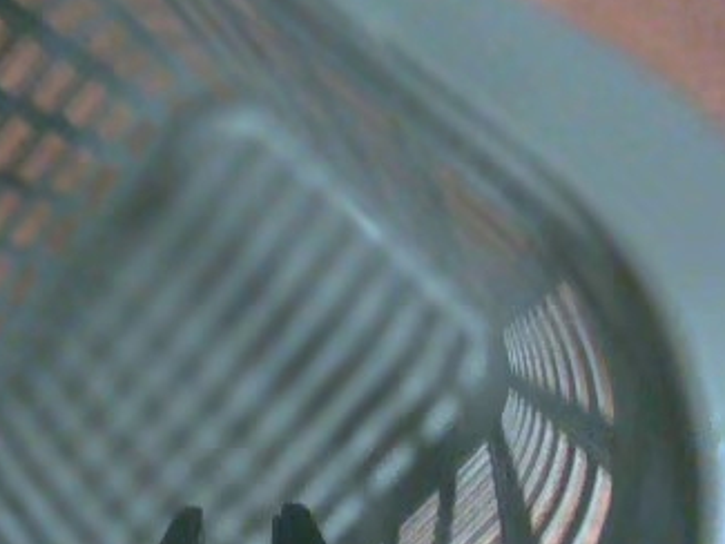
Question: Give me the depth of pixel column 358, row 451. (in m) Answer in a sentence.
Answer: That's 0.375 m.

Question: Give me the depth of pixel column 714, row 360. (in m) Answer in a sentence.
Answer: That's 0.103 m.

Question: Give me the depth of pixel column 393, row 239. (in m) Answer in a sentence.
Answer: That's 0.377 m.

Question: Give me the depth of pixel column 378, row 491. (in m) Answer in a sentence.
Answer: That's 0.371 m.

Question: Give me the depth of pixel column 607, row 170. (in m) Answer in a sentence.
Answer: That's 0.110 m.

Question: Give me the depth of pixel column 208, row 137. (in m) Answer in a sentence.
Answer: That's 0.400 m.

